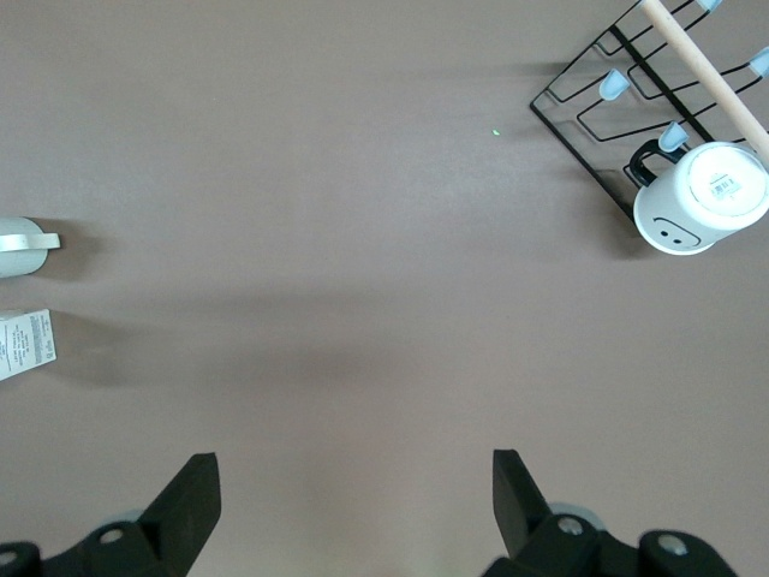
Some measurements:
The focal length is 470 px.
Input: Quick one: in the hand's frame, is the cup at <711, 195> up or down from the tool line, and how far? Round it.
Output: It's 5 inches up in the gripper's frame.
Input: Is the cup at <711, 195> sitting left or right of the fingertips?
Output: Pretty sure it's right.
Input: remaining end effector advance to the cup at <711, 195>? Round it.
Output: About 11 inches, forward only.
